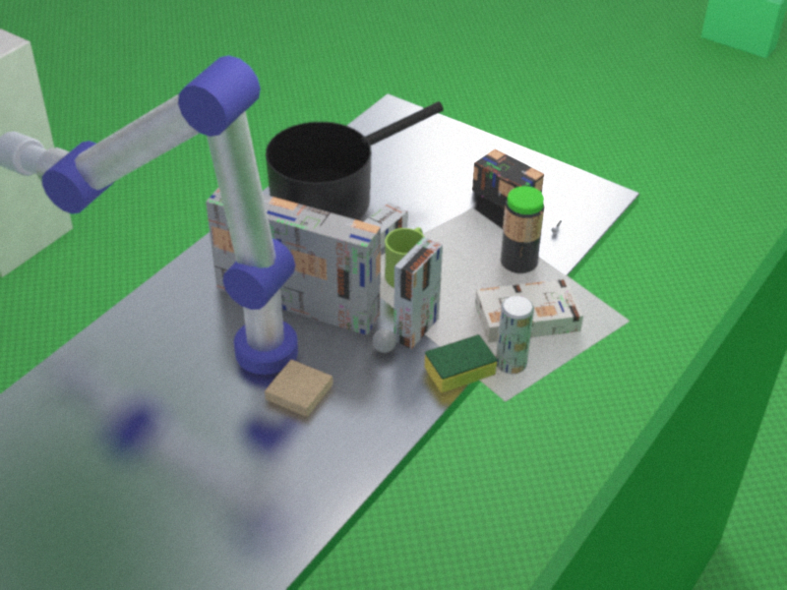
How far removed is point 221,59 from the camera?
162.0 centimetres

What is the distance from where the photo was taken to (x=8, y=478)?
1743 millimetres

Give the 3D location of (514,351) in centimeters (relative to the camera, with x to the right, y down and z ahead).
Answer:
(19.7, 9.2, 186.9)

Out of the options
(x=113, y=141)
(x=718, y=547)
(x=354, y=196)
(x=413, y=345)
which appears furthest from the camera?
(x=718, y=547)

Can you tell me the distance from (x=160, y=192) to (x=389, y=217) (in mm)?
1729

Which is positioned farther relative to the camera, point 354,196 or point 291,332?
point 354,196

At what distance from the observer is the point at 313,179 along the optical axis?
229.1 centimetres

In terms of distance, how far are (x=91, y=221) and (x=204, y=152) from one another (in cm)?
47.7

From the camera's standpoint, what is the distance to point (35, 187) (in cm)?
335.6

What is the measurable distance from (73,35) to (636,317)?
2.453 meters

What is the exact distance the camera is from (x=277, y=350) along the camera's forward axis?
1.898m

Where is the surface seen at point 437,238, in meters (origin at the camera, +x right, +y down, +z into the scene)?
(0.082, -0.106, 2.166)

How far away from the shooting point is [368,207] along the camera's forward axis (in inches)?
87.90

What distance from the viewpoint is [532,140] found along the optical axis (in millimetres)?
3936

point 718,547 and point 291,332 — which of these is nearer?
point 291,332

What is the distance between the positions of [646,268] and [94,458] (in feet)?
6.890

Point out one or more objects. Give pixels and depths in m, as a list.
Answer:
- box (546,300): 1.988 m

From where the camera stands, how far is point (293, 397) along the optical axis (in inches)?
72.47
